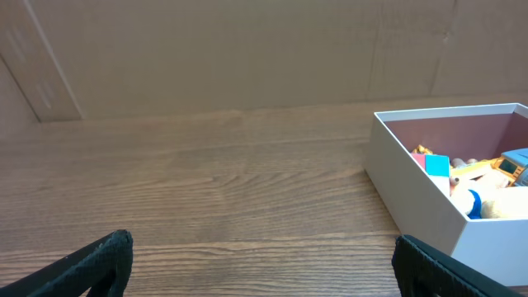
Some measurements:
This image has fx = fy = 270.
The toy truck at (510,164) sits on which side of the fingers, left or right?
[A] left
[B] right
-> [B] right
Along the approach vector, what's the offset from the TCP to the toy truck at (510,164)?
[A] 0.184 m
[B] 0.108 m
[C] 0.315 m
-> [A] 0.184 m
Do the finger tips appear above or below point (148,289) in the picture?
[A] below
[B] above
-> [B] above
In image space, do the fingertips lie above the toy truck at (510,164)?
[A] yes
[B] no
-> [B] no
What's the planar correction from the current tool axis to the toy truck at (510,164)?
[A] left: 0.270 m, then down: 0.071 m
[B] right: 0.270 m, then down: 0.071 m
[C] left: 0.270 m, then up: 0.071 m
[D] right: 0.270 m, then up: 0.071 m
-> [B] right: 0.270 m, then down: 0.071 m
